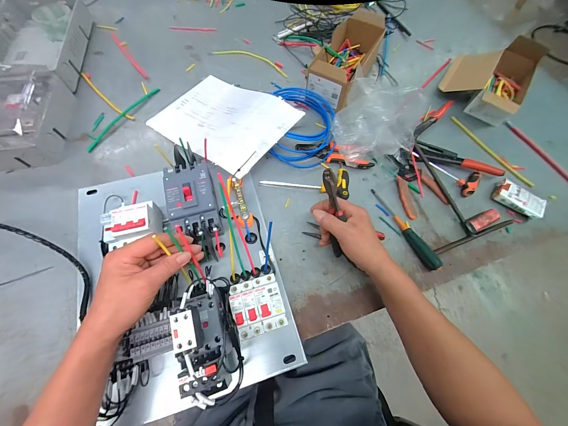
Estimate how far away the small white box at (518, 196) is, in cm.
51.0
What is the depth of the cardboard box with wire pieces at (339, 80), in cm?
59.8
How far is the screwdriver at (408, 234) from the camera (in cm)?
47.9
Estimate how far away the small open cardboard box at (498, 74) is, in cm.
60.8
